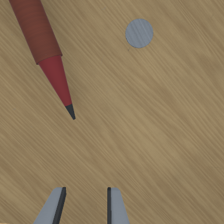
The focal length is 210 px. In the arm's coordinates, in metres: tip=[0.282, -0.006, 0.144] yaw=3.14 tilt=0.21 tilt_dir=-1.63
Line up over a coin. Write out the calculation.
Coin: at (139, 33)
Going straight down, the gripper lands at: (92, 153)
Offset right in the image ≈ 0.034 m
Offset up in the image ≈ 0.089 m
Image right, in the arm's axes = (cos(yaw), sin(yaw)) = (cos(3.14), sin(3.14)) = (-1.000, 0.002)
Image up, in the arm's axes = (-sin(yaw), cos(yaw)) = (-0.002, -1.000)
Move = offset right × image right + offset up × image up = 0.034 × (-1.000, 0.002) + 0.089 × (-0.002, -1.000) = (-0.034, -0.089) m
New position = tip + move = (0.282, -0.006) + (-0.034, -0.089) = (0.248, -0.095) m
Length of the move = √((-0.034)² + (-0.089)²) = 0.095 m
Lined up before moving (within 0.02 m)? 0.095 ≥ 0.02, so no
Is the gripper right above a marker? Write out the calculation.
Marker: at (43, 46)
Going straight down, the gripper lands at: (92, 153)
Offset right in the image ≈ -0.029 m
Offset up in the image ≈ 0.078 m
Image right, in the arm's axes = (cos(yaw), sin(yaw)) = (cos(3.14), sin(3.14)) = (-1.000, 0.002)
Image up, in the arm's axes = (-sin(yaw), cos(yaw)) = (-0.002, -1.000)
Move = offset right × image right + offset up × image up = -0.029 × (-1.000, 0.002) + 0.078 × (-0.002, -1.000) = (0.029, -0.078) m
New position = tip + move = (0.282, -0.006) + (0.029, -0.078) = (0.311, -0.084) m
Length of the move = √(0.029² + (-0.078)²) = 0.083 m
Lined up (within 0.02 m)? 0.083 ≥ 0.02, so no
